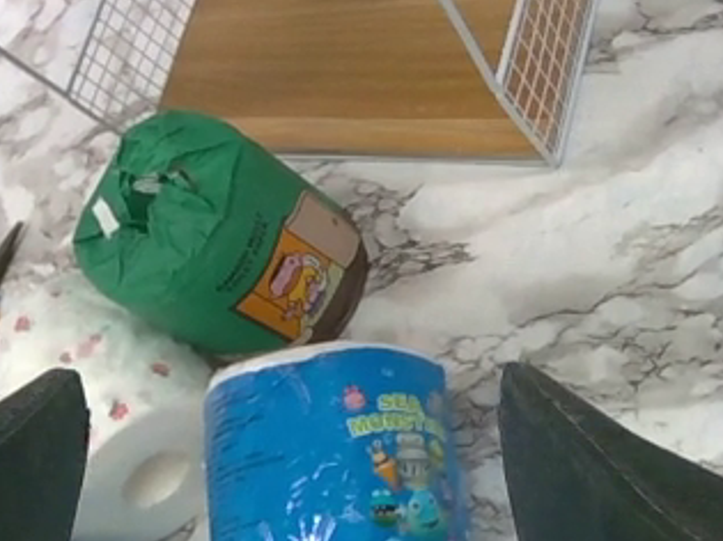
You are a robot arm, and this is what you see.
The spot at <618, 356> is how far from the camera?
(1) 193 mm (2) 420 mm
(2) 420 mm
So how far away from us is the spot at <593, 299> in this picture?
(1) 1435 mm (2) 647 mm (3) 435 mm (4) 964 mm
(3) 435 mm
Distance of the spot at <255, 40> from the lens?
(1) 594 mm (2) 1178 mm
(1) 594 mm
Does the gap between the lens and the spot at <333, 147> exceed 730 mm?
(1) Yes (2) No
(2) No
